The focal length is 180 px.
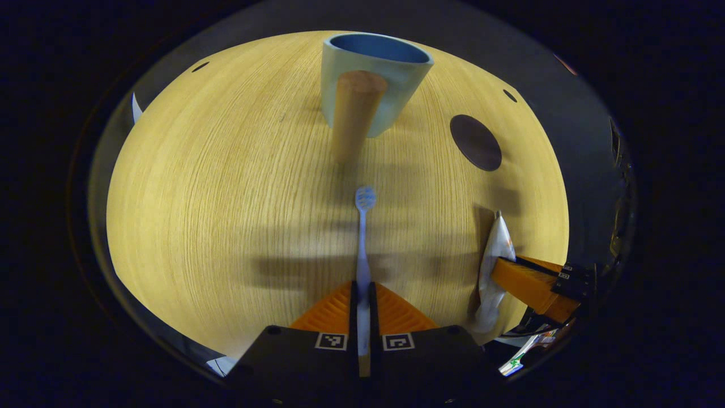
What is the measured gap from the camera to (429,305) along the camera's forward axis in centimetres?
15.3

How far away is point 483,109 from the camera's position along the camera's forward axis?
0.22m

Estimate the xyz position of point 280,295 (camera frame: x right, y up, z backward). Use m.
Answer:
(-0.072, -0.088, -0.131)

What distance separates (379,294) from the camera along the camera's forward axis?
4.58 inches

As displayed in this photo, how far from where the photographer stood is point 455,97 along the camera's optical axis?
8.27 inches

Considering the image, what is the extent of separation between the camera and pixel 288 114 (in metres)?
0.16

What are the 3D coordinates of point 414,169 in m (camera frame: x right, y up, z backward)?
(0.054, 0.044, -0.174)

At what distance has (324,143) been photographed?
163 mm

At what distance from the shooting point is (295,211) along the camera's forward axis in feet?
0.48

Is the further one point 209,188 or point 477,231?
point 477,231

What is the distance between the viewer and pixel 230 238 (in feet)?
0.43

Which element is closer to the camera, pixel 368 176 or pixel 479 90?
pixel 368 176

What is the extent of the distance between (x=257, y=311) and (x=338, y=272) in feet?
0.31

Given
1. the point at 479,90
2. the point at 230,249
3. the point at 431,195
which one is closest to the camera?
the point at 230,249

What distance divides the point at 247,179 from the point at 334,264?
0.12m

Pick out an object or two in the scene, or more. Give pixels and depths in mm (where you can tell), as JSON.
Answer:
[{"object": "toothpaste", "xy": [493, 261]}, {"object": "toothbrush", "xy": [362, 249], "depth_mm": 148}, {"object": "desktop", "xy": [214, 186], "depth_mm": 134}]

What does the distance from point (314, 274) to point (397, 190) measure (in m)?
0.11

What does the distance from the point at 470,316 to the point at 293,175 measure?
27.5 centimetres
